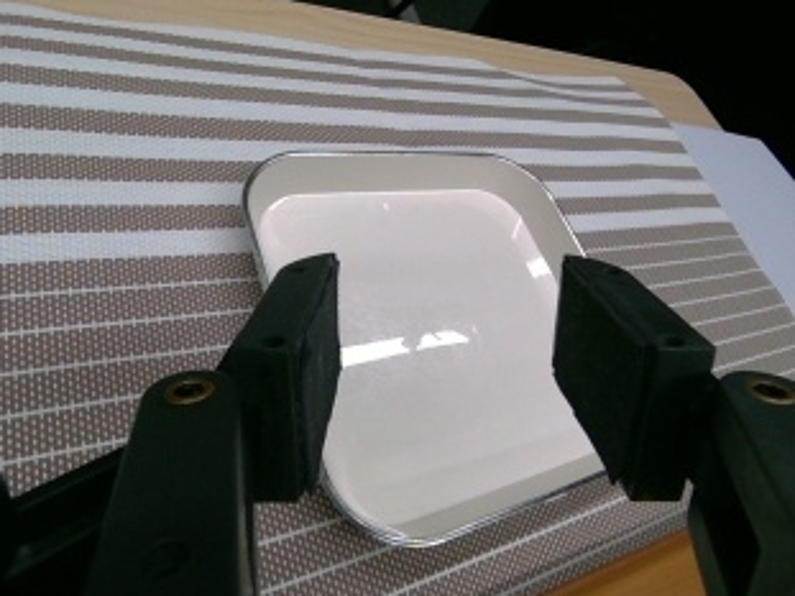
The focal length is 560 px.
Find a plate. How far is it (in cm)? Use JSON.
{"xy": [456, 443], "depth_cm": 19.8}
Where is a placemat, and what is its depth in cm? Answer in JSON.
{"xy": [77, 131], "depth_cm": 20.1}
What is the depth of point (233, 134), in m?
0.232
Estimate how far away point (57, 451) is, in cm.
15.0
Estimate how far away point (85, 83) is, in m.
0.213
